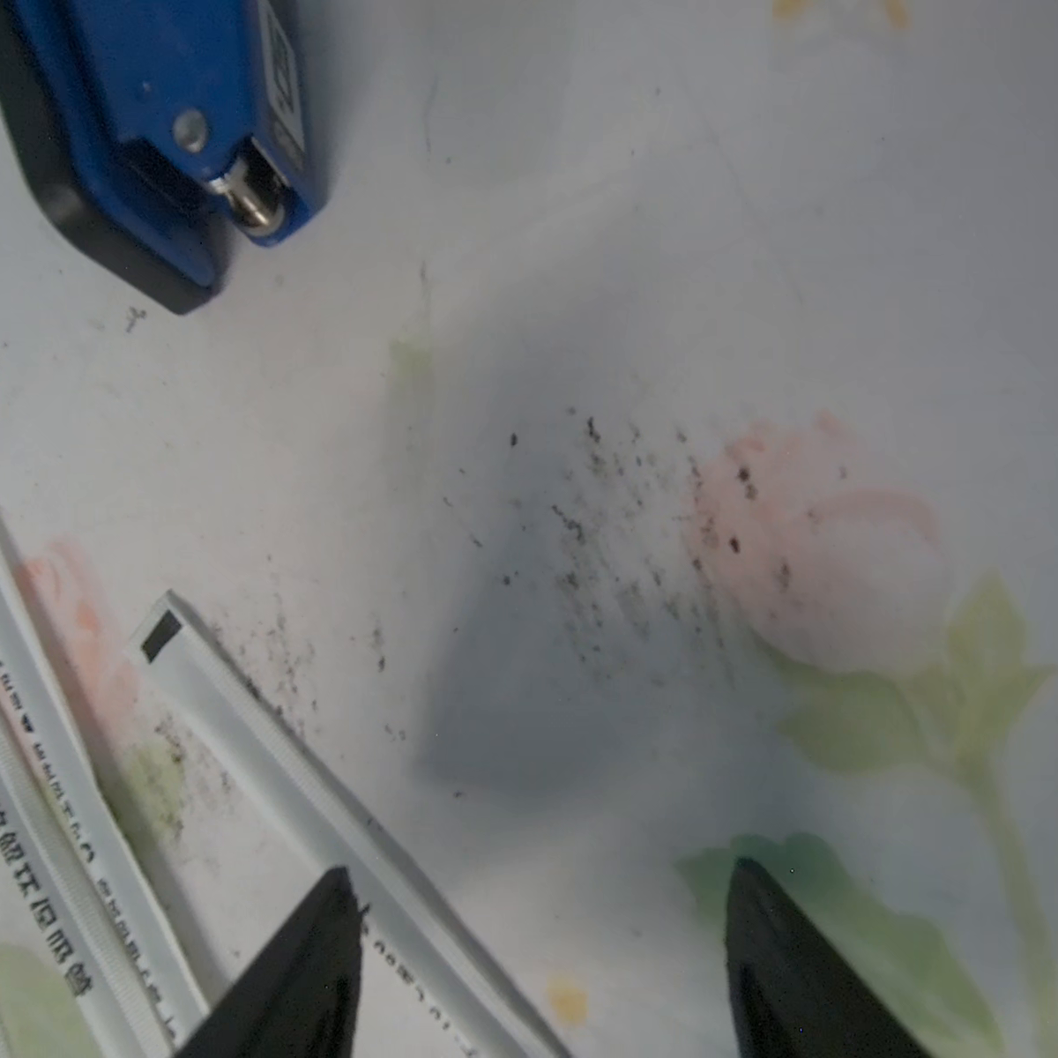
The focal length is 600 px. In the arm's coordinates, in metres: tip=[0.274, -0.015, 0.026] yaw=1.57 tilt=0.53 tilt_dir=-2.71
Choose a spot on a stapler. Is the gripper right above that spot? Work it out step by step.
Stapler: at (145, 93)
Where the gripper would land: (551, 838)
Gap right in the picture ~ -0.059 m
Gap up in the picture ~ 0.118 m
Picture right, in the arm's axes = (cos(yaw), sin(yaw)) = (cos(1.57), sin(1.57)) = (0.001, 1.000)
Picture up, in the arm's axes = (-sin(yaw), cos(yaw)) = (-1.000, 0.001)
Move = gap right * picture right + gap up * picture up = -0.059 * (0.001, 1.000) + 0.118 * (-1.000, 0.001) = (-0.118, -0.059) m
Target = tip + move = (0.274, -0.015) + (-0.118, -0.059) = (0.156, -0.074) m
Distance to move = sqrt((-0.118)**2 + (-0.059)**2) = 0.132 m
Lined up (within 0.02 m)? 0.132 >= 0.02, so no
